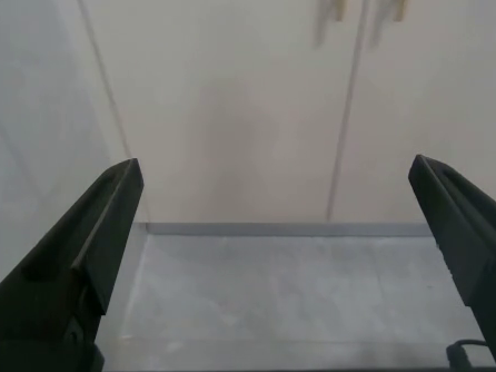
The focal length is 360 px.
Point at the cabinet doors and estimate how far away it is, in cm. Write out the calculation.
Location: (230, 91)
Opposite edges: (117, 101), (345, 101)
Apparent span = 345 - 117 = 228 px
Real span ≈ 37.6 cm
Distance from the camera = focal length × real span / apparent span = 360 × 37.6 / 228 = 59.4 cm
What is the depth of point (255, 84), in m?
0.572
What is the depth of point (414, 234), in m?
0.878
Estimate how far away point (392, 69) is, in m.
0.557
